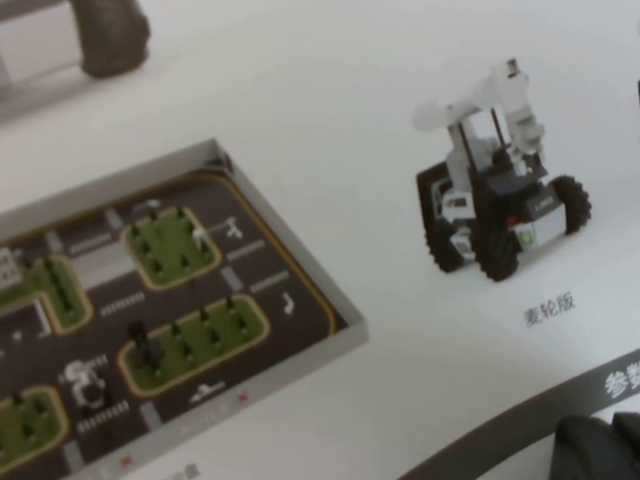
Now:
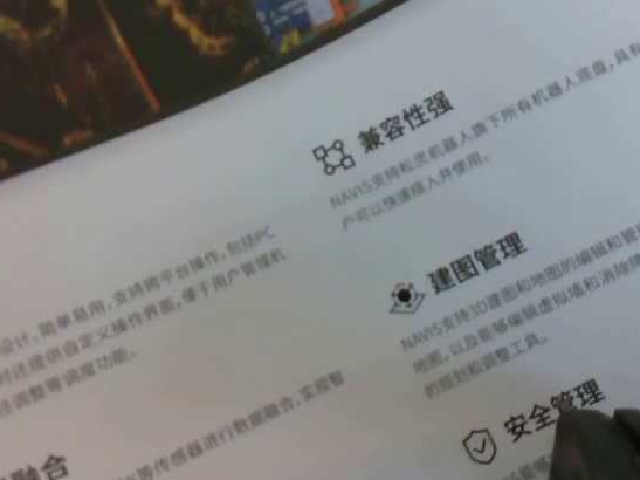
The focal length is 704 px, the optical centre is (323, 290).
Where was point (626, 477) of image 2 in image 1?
on the gripper
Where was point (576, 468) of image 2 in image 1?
on the gripper
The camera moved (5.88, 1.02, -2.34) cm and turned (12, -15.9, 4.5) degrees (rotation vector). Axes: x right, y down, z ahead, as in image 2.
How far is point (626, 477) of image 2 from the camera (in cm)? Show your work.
Same point in image 1: it moves with the camera, so can't triangulate
Depth by eye ≈ 8.9 cm
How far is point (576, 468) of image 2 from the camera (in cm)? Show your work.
Same point in image 1: it moves with the camera, so can't triangulate
Depth by eye ≈ 10.0 cm
